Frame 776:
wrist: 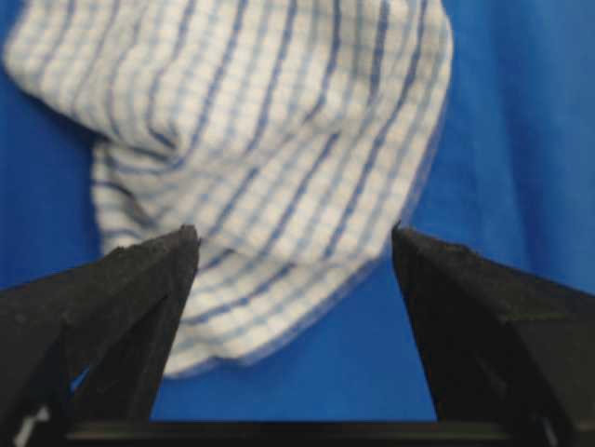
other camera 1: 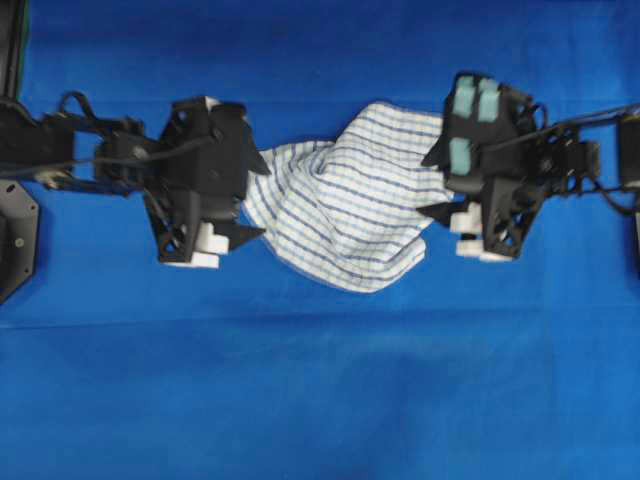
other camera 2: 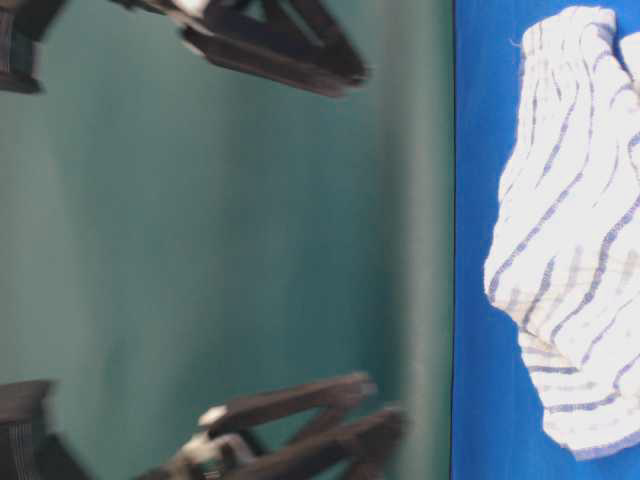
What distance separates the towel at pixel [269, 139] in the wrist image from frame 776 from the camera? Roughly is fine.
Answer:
It's 330 mm away.
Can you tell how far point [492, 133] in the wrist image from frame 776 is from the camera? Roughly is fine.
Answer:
329 mm from the camera.
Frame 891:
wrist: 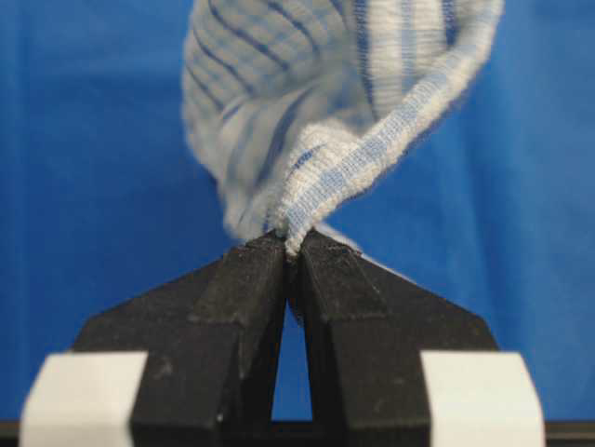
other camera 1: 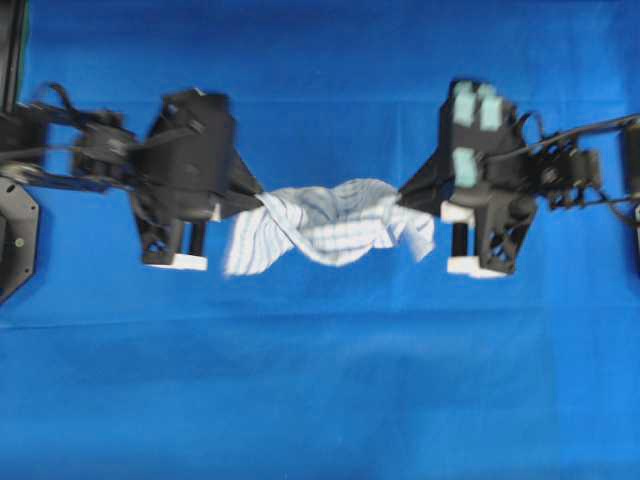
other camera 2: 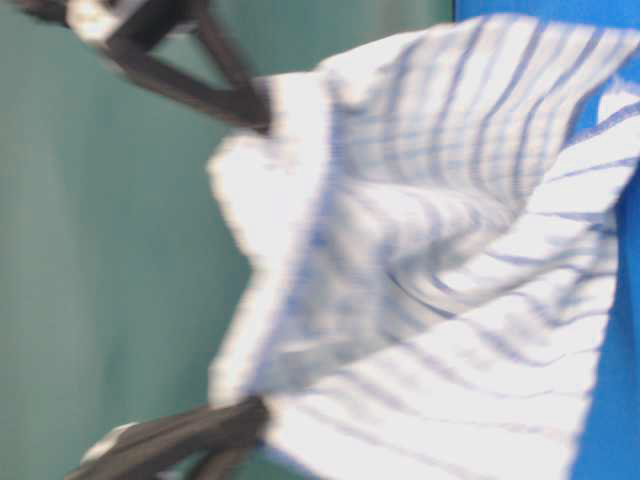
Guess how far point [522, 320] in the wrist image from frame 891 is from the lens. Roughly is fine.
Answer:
I'd estimate 346 mm.
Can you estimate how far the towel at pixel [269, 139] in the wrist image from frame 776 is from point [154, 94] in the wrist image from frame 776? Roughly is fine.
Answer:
My estimate is 67 mm.
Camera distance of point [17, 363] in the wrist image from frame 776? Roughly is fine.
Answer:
89 mm or so.
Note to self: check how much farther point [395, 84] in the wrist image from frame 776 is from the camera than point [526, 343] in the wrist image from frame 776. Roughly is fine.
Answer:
Just about 243 mm.
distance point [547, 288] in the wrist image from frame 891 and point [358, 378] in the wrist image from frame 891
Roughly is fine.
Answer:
That's roughly 307 mm.
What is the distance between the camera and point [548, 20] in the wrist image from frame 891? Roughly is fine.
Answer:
It's roughly 392 mm from the lens.
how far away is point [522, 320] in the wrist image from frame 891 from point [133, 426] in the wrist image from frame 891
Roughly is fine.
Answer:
320 mm or so.
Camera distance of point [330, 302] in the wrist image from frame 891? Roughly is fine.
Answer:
That's 101 mm.
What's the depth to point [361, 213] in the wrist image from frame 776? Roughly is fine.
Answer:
Around 324 mm.
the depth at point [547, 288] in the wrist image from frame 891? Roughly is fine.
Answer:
About 350 mm from the camera.
